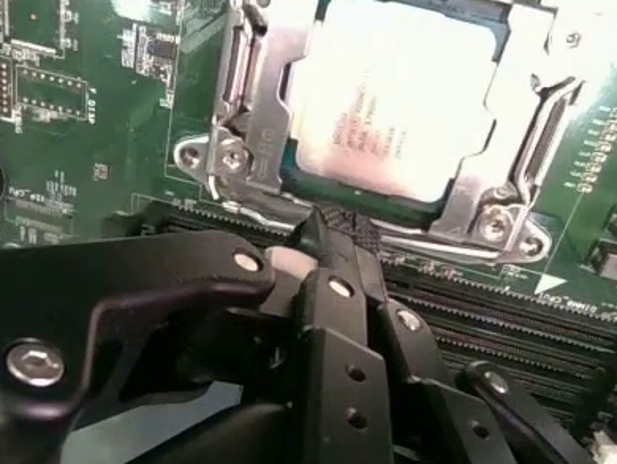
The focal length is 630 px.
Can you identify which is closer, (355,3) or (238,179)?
(355,3)

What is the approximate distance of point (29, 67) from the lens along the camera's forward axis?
0.168 m

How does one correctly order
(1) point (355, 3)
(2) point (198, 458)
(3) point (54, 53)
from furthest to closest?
(3) point (54, 53)
(1) point (355, 3)
(2) point (198, 458)

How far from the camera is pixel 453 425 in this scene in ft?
0.298

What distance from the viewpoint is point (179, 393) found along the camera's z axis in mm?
104

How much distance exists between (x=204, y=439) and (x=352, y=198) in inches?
3.91

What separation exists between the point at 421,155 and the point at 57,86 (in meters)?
0.097

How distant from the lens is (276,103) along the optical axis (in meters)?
0.155

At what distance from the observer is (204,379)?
106mm

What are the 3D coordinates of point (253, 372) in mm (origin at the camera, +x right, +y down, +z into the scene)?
(-10, 25, 110)

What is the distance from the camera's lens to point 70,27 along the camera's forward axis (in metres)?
0.162

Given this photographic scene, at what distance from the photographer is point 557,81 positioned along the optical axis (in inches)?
5.82

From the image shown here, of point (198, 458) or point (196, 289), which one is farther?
point (196, 289)

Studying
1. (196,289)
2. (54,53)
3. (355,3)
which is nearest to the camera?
(196,289)

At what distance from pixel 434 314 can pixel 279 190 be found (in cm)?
5.7

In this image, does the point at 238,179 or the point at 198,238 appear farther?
the point at 238,179

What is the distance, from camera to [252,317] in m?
0.106

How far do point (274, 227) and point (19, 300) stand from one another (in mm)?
103

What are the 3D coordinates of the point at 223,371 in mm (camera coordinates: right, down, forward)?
(-15, 24, 107)

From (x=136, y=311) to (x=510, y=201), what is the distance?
106 mm

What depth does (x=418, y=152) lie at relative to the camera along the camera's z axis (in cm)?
15.5

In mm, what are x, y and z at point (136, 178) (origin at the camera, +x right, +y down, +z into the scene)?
(-48, -15, 177)

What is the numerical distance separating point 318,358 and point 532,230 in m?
0.096
